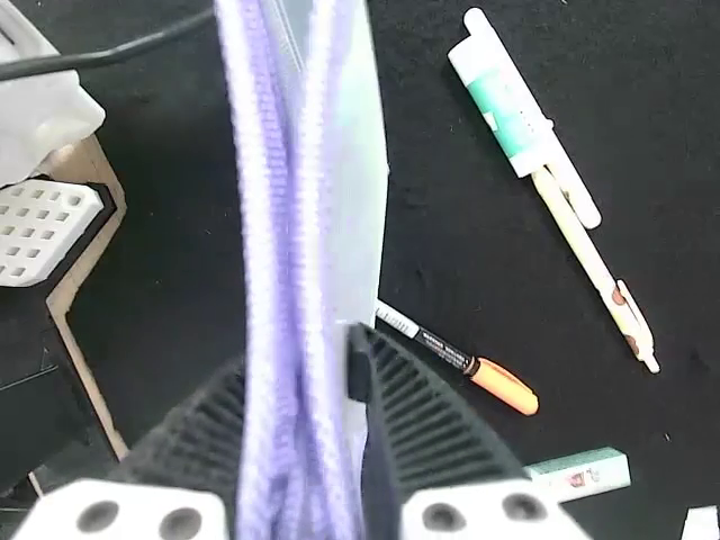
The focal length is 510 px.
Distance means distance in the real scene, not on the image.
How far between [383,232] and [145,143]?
0.447 feet

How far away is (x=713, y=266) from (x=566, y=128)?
124 millimetres

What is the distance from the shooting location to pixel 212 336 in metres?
0.277

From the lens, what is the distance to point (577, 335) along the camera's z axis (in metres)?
0.298

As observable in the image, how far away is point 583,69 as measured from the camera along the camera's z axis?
0.300 m

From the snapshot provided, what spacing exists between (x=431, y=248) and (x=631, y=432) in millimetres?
162

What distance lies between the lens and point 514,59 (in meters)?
0.295

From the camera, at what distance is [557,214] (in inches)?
11.44

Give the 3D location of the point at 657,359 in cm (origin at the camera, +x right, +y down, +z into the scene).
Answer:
(18.0, 5.7, 30.3)

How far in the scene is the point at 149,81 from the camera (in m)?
0.272

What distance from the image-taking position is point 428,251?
288 mm

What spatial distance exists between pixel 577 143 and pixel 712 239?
4.07 inches

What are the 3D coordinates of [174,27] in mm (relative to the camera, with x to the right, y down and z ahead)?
(-96, -126, 273)

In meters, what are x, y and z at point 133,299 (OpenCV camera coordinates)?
(-0.118, 0.020, 0.273)

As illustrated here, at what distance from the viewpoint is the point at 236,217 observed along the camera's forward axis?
11.02 inches

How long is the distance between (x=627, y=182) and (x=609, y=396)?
126 millimetres

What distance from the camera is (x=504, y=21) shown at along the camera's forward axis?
295mm

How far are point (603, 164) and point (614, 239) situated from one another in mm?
44
